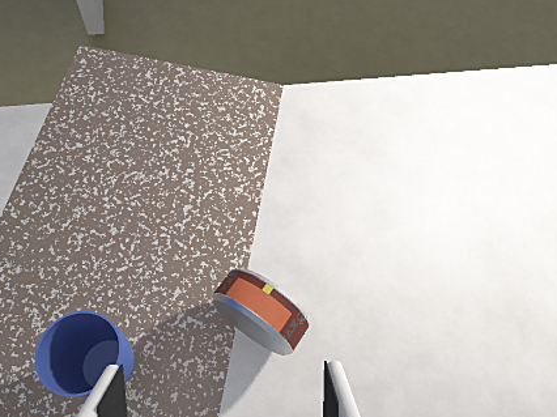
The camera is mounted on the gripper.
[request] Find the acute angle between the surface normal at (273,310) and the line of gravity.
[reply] 14 degrees
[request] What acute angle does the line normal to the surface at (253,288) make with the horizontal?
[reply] 71 degrees
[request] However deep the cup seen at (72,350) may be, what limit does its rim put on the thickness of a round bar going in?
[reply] 0.06 m
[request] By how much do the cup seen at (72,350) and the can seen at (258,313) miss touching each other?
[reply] 0.08 m
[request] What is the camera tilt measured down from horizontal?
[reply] 64 degrees
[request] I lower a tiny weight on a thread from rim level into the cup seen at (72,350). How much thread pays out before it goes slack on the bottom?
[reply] 0.09 m
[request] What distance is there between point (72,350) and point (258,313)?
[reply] 0.16 m
